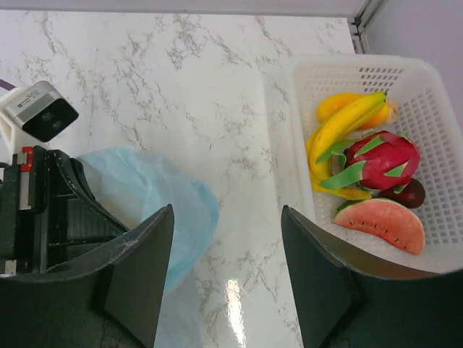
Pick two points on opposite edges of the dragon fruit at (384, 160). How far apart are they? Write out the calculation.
Physical size ≈ 12.2 cm
Endpoints: (340, 158), (418, 162)
Apparent size = √((418 − 340)² + (162 − 158)²) = 78 px
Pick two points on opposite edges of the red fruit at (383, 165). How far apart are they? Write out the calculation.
Physical size ≈ 8.5 cm
Endpoints: (375, 133), (389, 188)
Apparent size = √((389 − 375)² + (188 − 133)²) = 57 px
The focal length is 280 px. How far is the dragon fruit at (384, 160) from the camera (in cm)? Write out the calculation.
Distance from the camera = focal length × physical size ÷ apparent size = 280 × 12.2 ÷ 78 = 43.8 cm
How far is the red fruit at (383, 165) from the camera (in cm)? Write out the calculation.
Distance from the camera = focal length × physical size ÷ apparent size = 280 × 8.5 ÷ 57 = 41.8 cm
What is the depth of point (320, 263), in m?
0.086
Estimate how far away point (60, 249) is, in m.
0.220
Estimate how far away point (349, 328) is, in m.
0.067
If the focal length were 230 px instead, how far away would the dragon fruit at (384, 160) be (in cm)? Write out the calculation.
Distance from the camera = focal length × physical size ÷ apparent size = 230 × 12.2 ÷ 78 = 36.0 cm
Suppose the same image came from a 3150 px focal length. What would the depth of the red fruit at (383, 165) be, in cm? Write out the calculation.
Distance from the camera = focal length × physical size ÷ apparent size = 3150 × 8.5 ÷ 57 = 469.7 cm
